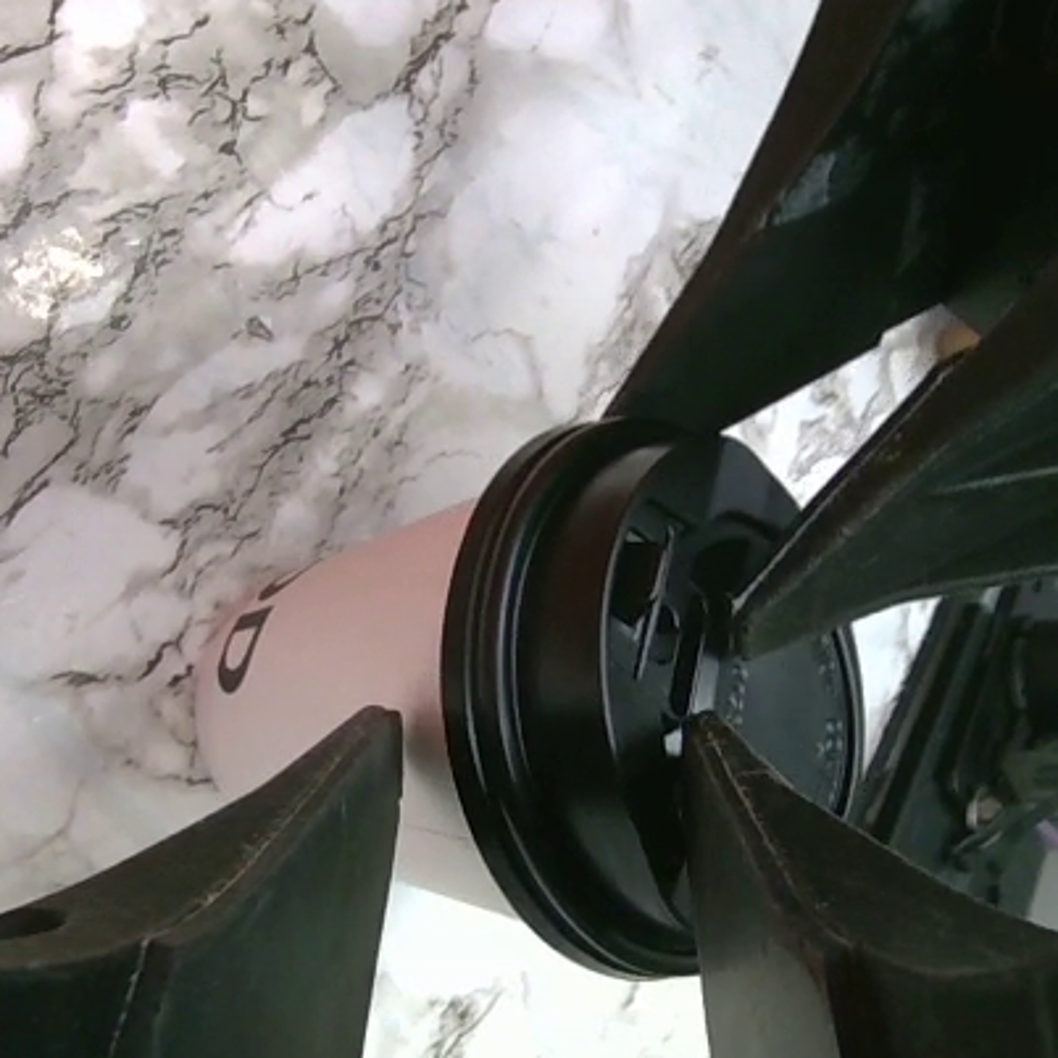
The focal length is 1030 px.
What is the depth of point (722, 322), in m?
0.17
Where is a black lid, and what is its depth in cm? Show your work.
Pixel: (611, 546)
Opposite edges: (620, 422), (681, 972)
Size in pixels = √((681 − 620)² + (972 − 422)²) = 553 px
Actual size ≈ 8.6 cm
Depth = focal length × actual size / size in pixels = 1030 × 8.6 / 553 = 16.0 cm
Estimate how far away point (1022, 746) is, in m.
0.51
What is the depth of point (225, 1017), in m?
0.08
